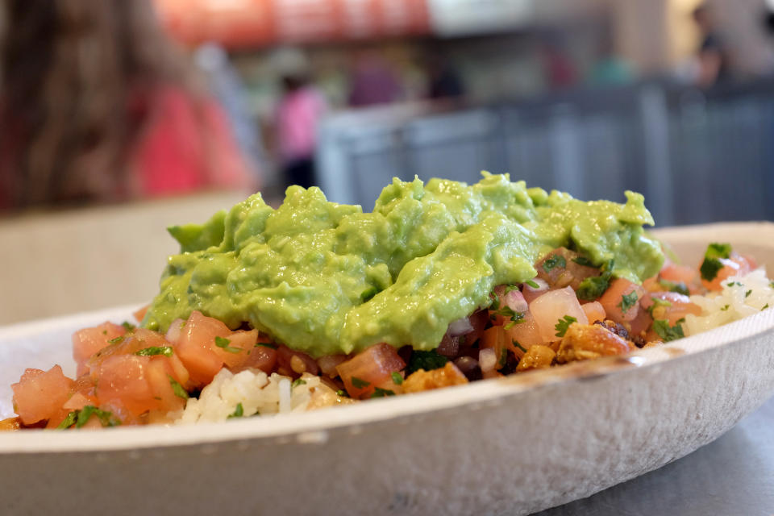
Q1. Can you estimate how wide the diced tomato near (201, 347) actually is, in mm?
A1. 15 mm

